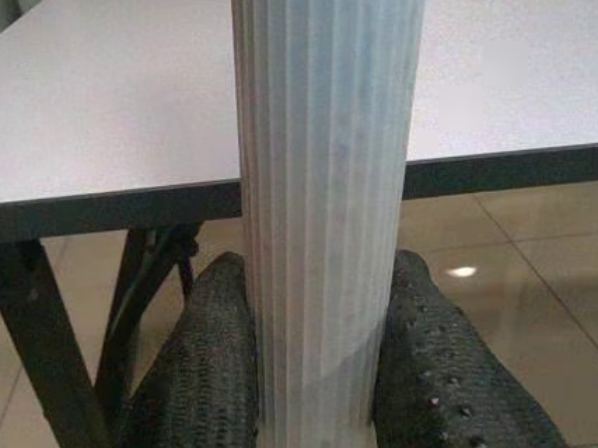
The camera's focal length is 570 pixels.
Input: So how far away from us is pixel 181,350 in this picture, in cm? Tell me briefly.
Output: The distance between the lens and pixel 181,350 is 7.3 centimetres.
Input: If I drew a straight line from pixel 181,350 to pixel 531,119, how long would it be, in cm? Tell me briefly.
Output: A straight line from pixel 181,350 to pixel 531,119 would be 21.0 centimetres long.
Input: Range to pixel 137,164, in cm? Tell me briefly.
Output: From the viewpoint of this photo, pixel 137,164 is 22.4 centimetres away.
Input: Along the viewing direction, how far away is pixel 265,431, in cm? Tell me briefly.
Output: The depth of pixel 265,431 is 9.0 centimetres.
